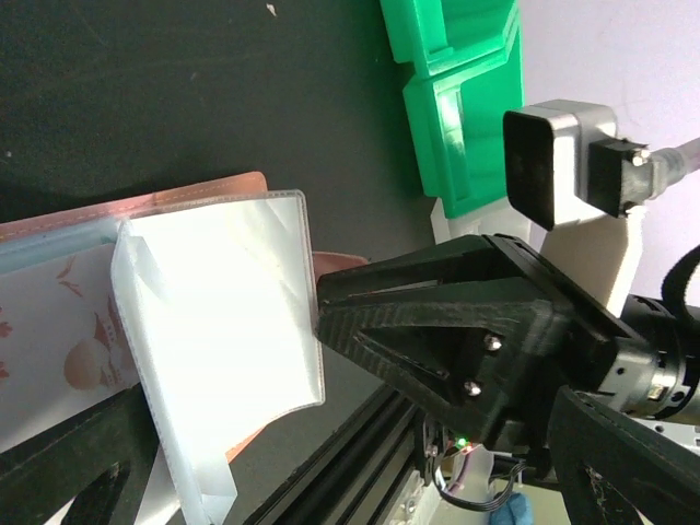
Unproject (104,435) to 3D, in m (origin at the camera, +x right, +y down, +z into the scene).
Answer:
(-0.044, 0.030, 0.076)

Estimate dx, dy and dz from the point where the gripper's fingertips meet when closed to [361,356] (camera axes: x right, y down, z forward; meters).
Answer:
(0.003, 0.001, 0.068)

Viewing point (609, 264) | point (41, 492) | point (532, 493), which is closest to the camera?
point (41, 492)

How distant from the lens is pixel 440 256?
0.591ft

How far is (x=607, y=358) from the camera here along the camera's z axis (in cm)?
13.5

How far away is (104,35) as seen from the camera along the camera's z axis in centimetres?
12.5

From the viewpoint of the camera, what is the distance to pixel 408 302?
0.501 feet

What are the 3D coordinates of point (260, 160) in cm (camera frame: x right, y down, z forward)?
(-4.0, -4.6, 18.8)

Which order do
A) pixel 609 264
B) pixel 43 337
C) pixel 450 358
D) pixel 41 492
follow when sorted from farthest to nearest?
pixel 450 358 > pixel 609 264 > pixel 43 337 > pixel 41 492

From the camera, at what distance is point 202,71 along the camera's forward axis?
6.23 inches

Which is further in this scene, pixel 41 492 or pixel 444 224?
pixel 444 224

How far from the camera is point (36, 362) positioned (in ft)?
0.340

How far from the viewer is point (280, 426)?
20.1cm

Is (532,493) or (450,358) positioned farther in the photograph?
(532,493)

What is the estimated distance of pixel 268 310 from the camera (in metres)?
0.170

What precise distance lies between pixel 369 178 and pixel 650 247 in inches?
21.43

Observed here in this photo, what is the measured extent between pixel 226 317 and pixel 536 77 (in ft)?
2.199

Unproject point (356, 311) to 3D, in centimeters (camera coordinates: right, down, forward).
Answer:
(0.2, 1.6, 15.7)

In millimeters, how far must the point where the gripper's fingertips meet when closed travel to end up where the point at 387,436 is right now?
245

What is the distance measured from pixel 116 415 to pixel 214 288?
0.252 feet

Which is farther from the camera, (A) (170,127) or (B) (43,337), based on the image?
(A) (170,127)

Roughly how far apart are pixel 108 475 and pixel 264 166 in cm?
13.8

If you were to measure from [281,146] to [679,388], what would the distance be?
0.198 meters

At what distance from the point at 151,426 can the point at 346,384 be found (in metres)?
0.175

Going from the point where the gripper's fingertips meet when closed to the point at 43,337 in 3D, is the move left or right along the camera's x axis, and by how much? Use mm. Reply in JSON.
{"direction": "left", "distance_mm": 76}

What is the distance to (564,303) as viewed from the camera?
14.6 centimetres

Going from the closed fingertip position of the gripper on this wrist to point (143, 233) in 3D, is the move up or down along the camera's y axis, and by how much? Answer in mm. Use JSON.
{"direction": "up", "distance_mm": 43}
